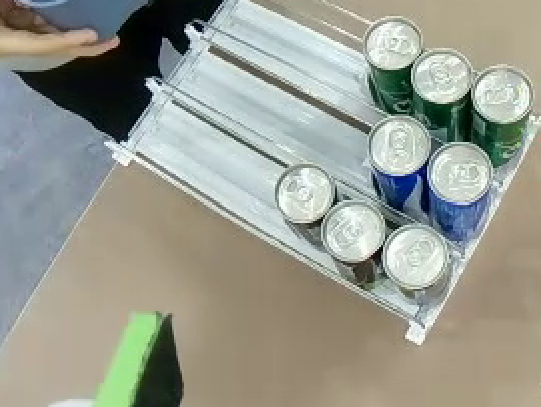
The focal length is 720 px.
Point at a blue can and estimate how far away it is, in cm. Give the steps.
Position in the image: (461, 173)
Edges: (429, 192), (489, 192)
Apparent span = 489 - 429 = 60 px
Actual span ≈ 4.7 cm
Distance from the camera = focal length * actual span / apparent span = 720 * 4.7 / 60 = 56.4 cm
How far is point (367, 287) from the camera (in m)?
0.653
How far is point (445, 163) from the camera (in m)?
0.563
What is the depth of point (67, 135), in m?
1.809
